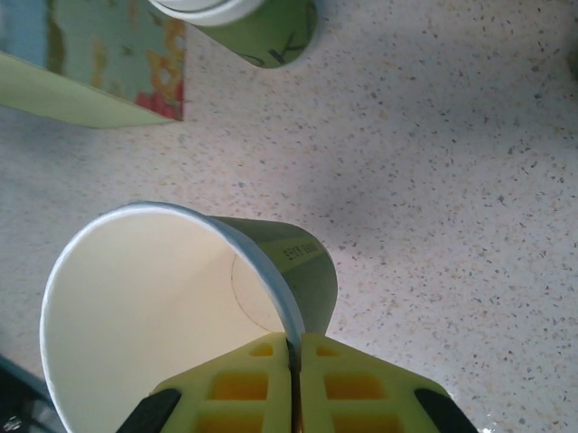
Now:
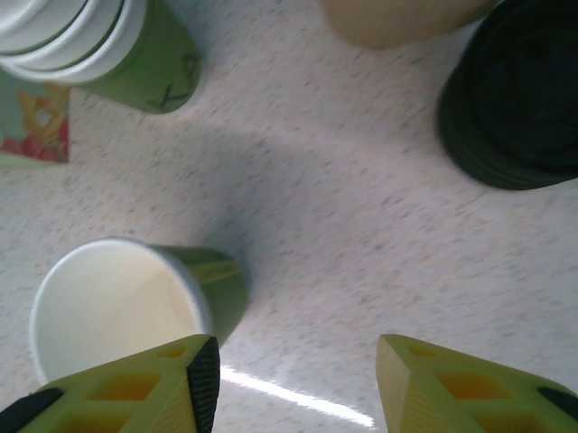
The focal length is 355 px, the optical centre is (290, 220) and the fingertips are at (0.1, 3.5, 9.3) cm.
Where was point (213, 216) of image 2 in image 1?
[322, 168]
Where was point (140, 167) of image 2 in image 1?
[250, 122]
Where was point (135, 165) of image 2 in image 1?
[246, 121]
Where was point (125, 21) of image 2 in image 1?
out of view
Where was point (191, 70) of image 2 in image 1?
[310, 20]
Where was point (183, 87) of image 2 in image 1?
[303, 37]
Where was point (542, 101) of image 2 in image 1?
out of view
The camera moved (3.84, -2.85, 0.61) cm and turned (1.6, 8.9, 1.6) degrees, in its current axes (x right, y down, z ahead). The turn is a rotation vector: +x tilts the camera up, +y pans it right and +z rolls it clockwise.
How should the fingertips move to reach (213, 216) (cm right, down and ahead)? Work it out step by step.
Same point in image 1: (322, 168)
Lens distortion: small
With the camera's turn undone = (322, 168) rotated by (-1.6, -8.9, -1.6) degrees = (265, 178)
Disparity in x = 265 - 213 = 52 px
Pixels from centre = 265 - 290 = -25 px
Depth = (focal length * move right - pixels from centre * move ahead) / disparity = (355 * 3.84 - (-25) * 0.61) / 52 = (1363.2 - (-15.25)) / 52 = 1378.45 / 52 = 26.5 cm
Right of the camera = (x - centre x) * depth / focal length = (213 - 290) * 26.5 / 355 = -5.7 cm
Down from the camera = (y - centre y) * depth / focal length = (216 - 220) * 26.5 / 355 = -0.3 cm
From the fingertips = (right, down, depth) - fingertips = (-5.7, -0.3, 26.5) - (0.1, 3.5, 9.3) = (-5.8, -3.8, 17.2) cm
Is that point where the fingertips would close? no
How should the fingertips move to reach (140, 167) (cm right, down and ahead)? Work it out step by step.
Same point in image 1: (250, 122)
Lens distortion: small
With the camera's turn undone = (250, 122) rotated by (-1.6, -8.9, -1.6) degrees = (191, 132)
Disparity in x = 191 - 140 = 51 px
Pixels from centre = 191 - 290 = -99 px
Depth = (focal length * move right - pixels from centre * move ahead) / disparity = (355 * 3.84 - (-99) * 0.61) / 51 = (1363.2 - (-60.39)) / 51 = 1423.59 / 51 = 27.9 cm
Right of the camera = (x - centre x) * depth / focal length = (140 - 290) * 27.9 / 355 = -11.8 cm
Down from the camera = (y - centre y) * depth / focal length = (167 - 220) * 27.9 / 355 = -4.2 cm
From the fingertips = (right, down, depth) - fingertips = (-11.8, -4.2, 27.9) - (0.1, 3.5, 9.3) = (-11.9, -7.7, 18.6) cm
Is that point where the fingertips would close? no
